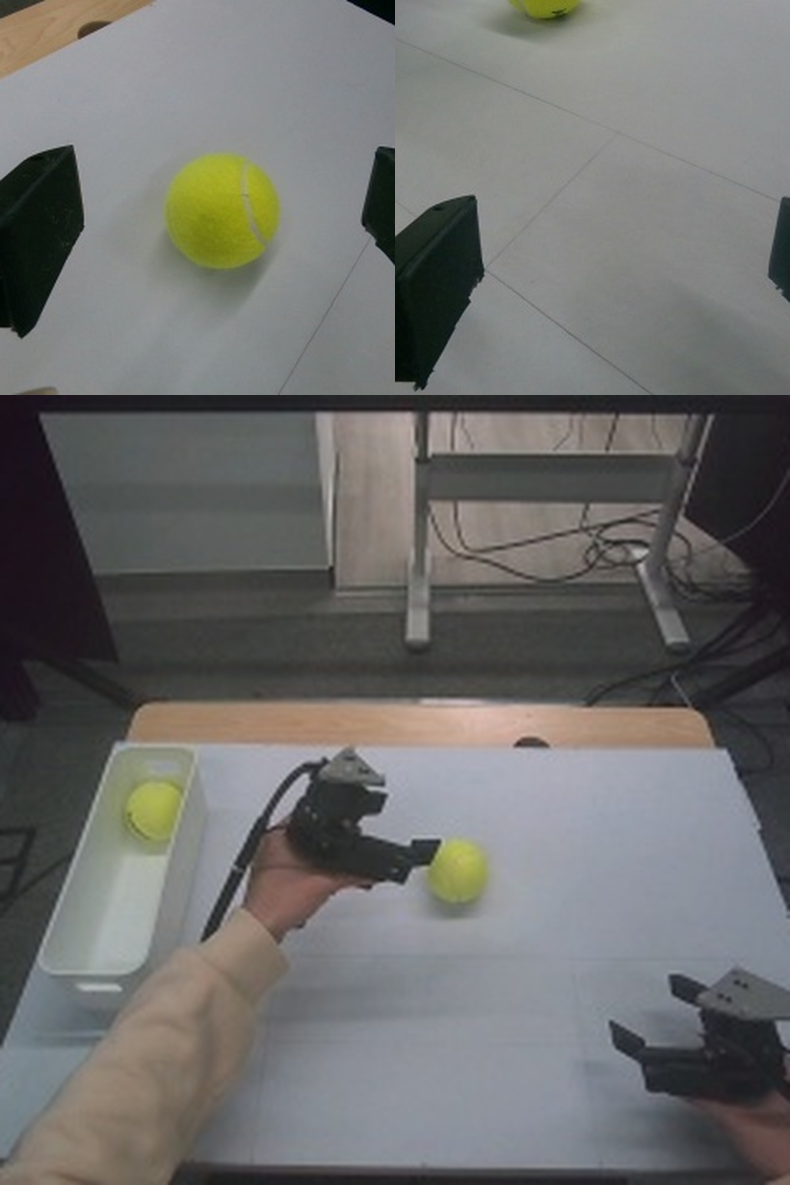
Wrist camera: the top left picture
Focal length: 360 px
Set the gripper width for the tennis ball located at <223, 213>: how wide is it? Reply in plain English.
Something like 6.2 cm.

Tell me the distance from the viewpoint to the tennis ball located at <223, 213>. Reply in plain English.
18.0 cm.

